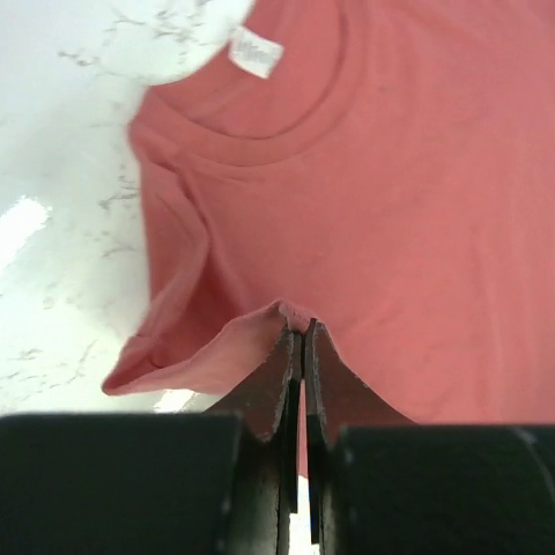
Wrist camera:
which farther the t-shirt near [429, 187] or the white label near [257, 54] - the t-shirt
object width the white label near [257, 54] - 3.3 centimeters
